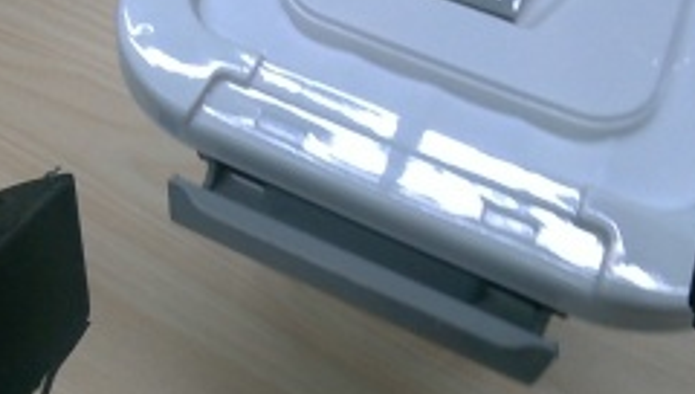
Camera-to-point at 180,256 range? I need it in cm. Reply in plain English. Close to 26.4 centimeters.
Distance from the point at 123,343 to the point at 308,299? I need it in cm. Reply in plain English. Looks like 7.4 centimeters.
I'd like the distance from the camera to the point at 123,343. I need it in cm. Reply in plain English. I'd say 24.8 centimeters.
